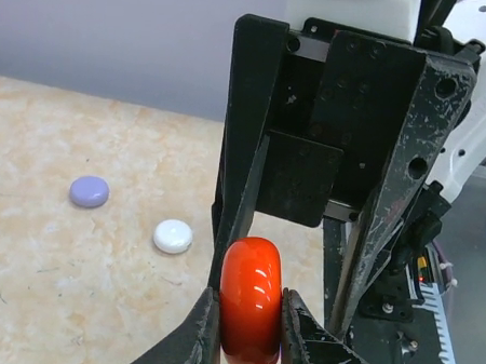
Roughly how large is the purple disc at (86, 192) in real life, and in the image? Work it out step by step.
Actual span ≈ 5.0 cm
Opposite edges: (69, 192), (109, 192)
Span in pixels = 109 - 69 = 40 px
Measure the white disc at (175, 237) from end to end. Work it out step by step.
Actual span ≈ 4.8 cm
Opposite edges: (153, 237), (192, 237)
Span in pixels = 192 - 153 = 39 px
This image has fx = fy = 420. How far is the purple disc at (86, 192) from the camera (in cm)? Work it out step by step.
Depth = focal length × actual span / span in pixels = 420 × 5.0 / 40 = 52.5 cm
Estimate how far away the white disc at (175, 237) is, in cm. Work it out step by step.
Depth = focal length × actual span / span in pixels = 420 × 4.8 / 39 = 51.7 cm
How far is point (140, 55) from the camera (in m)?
0.723
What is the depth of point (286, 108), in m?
0.206
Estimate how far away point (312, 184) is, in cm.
21.7
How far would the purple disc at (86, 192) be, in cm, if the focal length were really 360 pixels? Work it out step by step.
Depth = focal length × actual span / span in pixels = 360 × 5.0 / 40 = 45.0 cm
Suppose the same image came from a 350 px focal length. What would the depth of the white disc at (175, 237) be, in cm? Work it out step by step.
Depth = focal length × actual span / span in pixels = 350 × 4.8 / 39 = 43.1 cm
